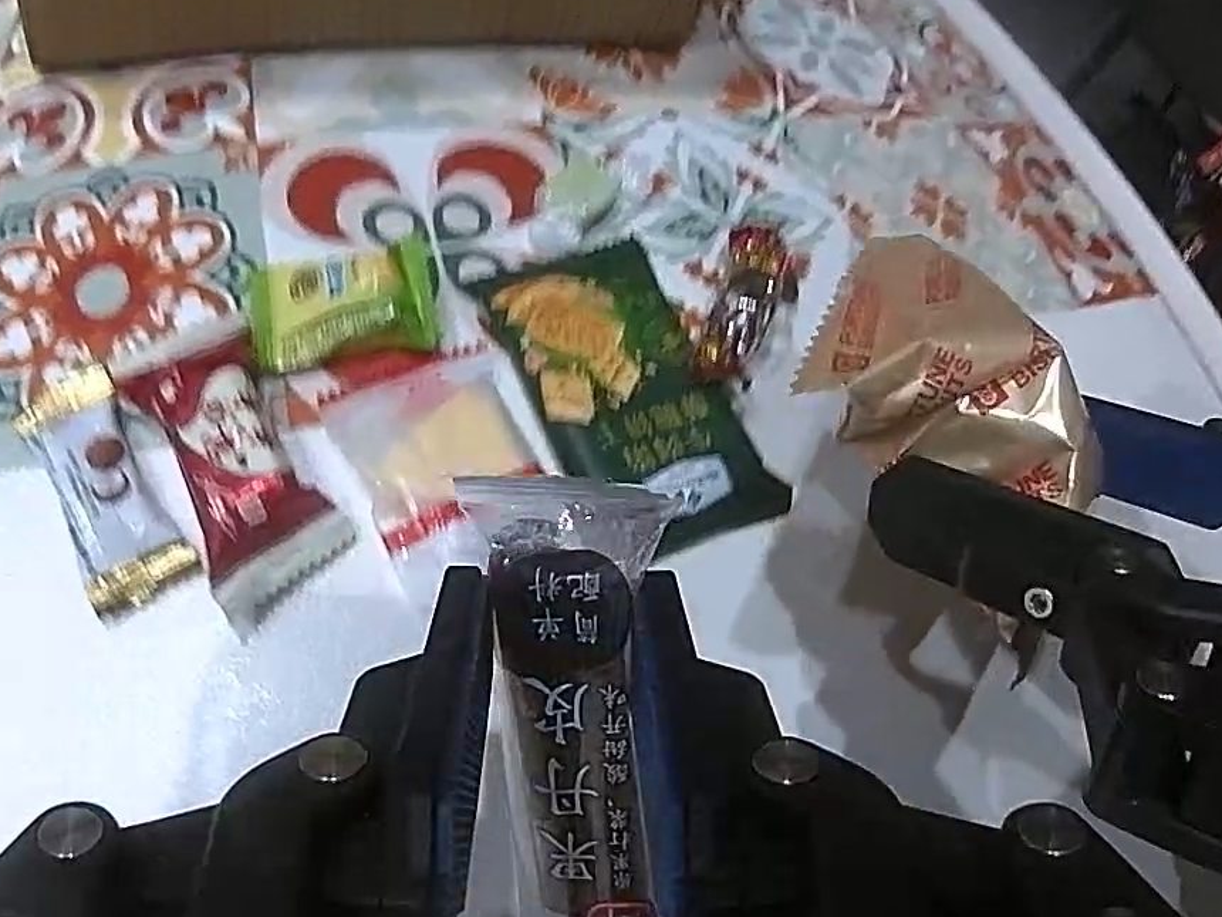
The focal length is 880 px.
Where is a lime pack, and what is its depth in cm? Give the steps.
Location: (343, 306)
Endpoints: (249, 318), (439, 291)
Apparent size = √((439 − 249)² + (318 − 291)²) = 192 px
True size ≈ 4.9 cm
Distance = focal length × true size ÷ apparent size = 880 × 4.9 ÷ 192 = 22.5 cm
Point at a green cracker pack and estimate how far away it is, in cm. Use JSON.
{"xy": [627, 391], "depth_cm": 20.9}
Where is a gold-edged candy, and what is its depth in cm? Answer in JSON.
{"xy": [101, 491], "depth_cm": 17.0}
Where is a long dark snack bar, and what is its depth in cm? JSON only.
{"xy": [577, 718], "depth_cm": 11.0}
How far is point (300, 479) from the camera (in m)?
0.193
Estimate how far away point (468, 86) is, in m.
0.278
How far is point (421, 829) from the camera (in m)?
0.070
